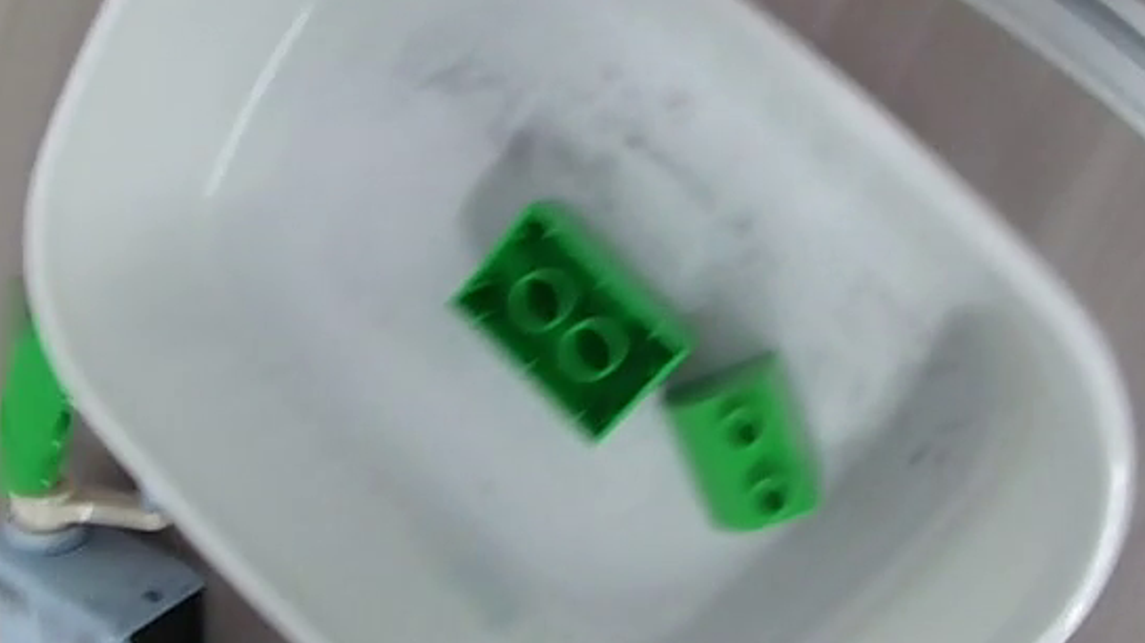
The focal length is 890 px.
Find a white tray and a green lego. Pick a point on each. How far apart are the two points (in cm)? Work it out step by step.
White tray: pixel (375, 30), depth ≈ 21.1 cm
Green lego: pixel (551, 293), depth ≈ 19.6 cm
Gap across the image ≈ 8.7 cm
Depth gap = 21.1 - 19.6 = 1.5 cm
Straight-line distance = √(gap across the image² + depth gap²) = √(8.7² + 1.5²) = 8.8 cm
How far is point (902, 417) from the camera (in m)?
0.201
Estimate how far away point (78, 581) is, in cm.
24.8
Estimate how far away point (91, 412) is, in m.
0.191
